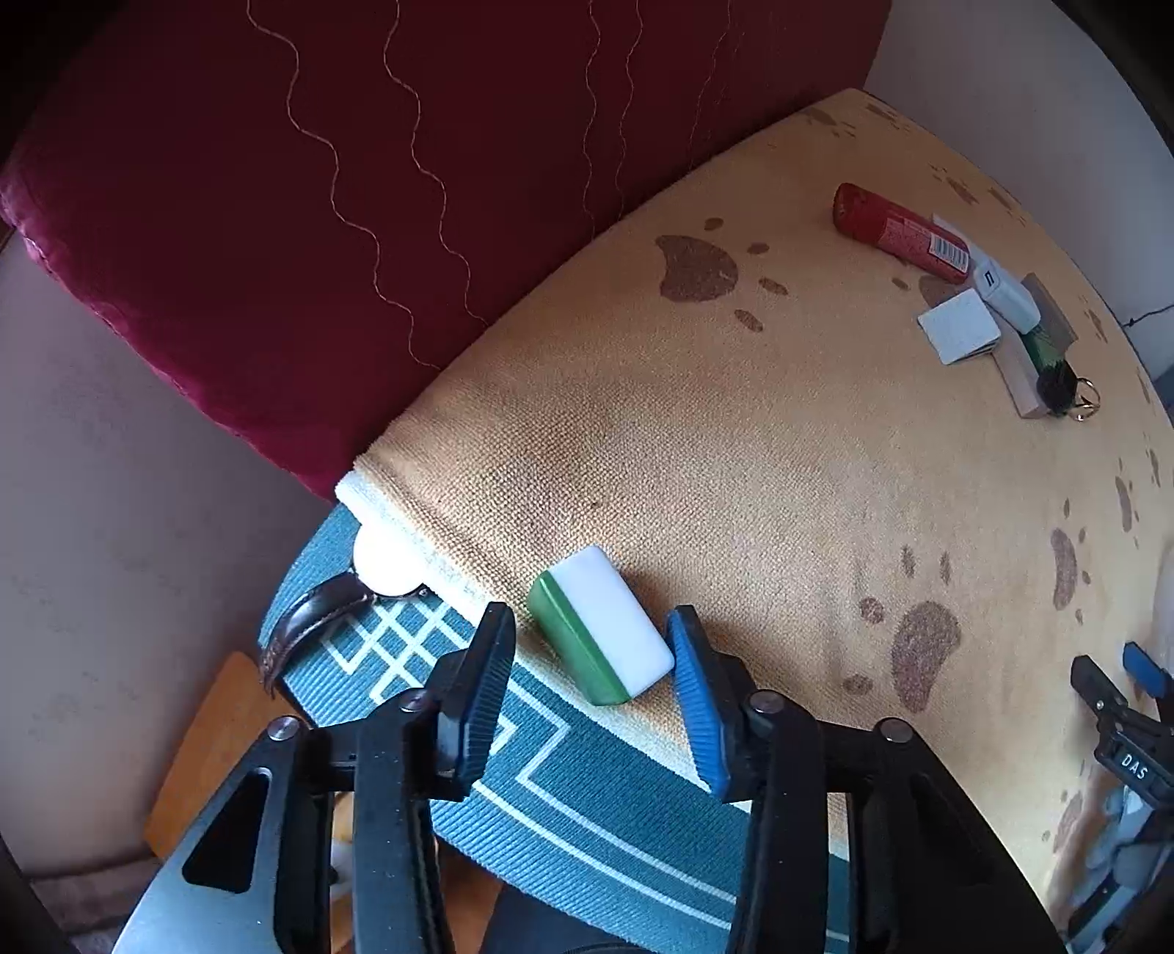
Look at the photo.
Compute the depth of the brown-strapped watch in camera coordinates. I need it in centimetres. Round it. Spell it out. Thirteen centimetres
Looking at this photo, is the dark red quilt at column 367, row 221 or the paw-print cloth farther from where the picture was taken? The paw-print cloth
how long is the green-and-white block actually, not in the image
I need it in centimetres. Round it. Spell it out. Four centimetres
What distance separates the green-and-white block from the camera in centimetres? Round it. Spell it out. Eleven centimetres
